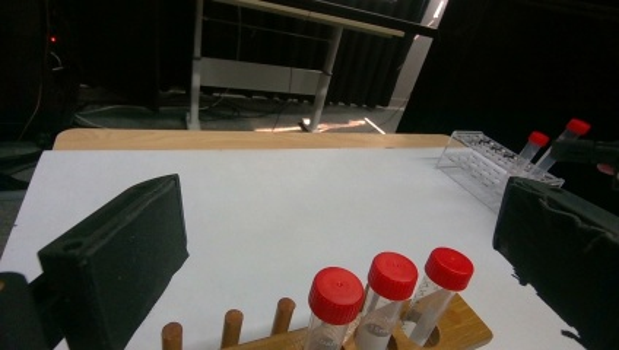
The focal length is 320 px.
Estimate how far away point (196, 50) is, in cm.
153.5
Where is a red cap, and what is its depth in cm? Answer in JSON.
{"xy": [336, 292], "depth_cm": 12.1}
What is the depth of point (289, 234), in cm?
33.8
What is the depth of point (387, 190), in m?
0.463
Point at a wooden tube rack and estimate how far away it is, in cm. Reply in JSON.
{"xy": [463, 331], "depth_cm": 18.0}
